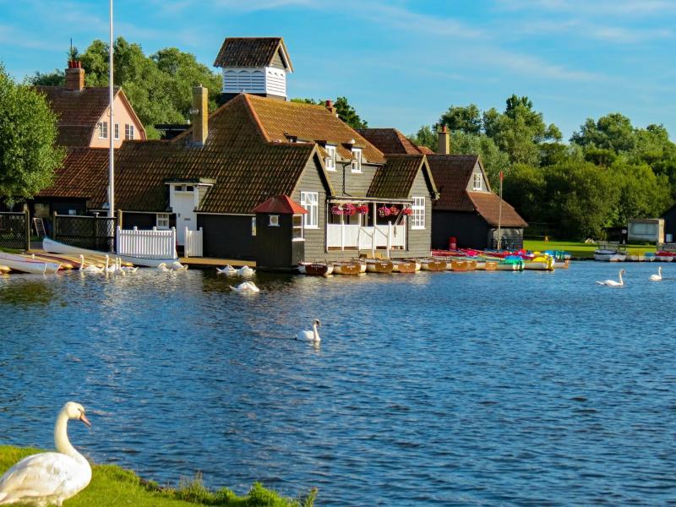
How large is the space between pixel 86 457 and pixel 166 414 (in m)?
4.09

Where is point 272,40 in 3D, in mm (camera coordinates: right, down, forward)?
(-4635, -15104, 75687)

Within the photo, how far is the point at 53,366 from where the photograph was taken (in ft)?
94.7

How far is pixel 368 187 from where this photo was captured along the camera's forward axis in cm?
7156

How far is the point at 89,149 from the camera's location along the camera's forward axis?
234ft

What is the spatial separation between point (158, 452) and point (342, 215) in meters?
47.7

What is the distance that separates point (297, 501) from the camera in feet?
56.3

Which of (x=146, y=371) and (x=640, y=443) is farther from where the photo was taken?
(x=146, y=371)

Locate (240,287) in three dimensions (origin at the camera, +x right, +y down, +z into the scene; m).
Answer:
(-4.45, 1.56, 48.72)

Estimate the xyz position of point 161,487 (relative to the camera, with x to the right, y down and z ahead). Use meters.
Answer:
(-2.90, 3.84, 17.59)

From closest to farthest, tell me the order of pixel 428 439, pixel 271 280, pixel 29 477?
1. pixel 29 477
2. pixel 428 439
3. pixel 271 280

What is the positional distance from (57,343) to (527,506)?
19411mm

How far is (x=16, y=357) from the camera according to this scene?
3009 cm

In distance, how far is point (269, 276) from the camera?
188ft

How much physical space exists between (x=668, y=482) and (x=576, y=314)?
28.3m

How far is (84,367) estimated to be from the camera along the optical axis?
28.8 metres

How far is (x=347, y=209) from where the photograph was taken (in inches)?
2616

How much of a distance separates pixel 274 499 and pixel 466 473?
497 centimetres

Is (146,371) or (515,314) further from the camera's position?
(515,314)

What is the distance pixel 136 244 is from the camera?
6063 cm

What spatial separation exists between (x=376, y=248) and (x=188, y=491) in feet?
173

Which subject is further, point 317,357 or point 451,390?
point 317,357

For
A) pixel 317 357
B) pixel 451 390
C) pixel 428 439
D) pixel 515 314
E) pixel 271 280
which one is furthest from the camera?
pixel 271 280
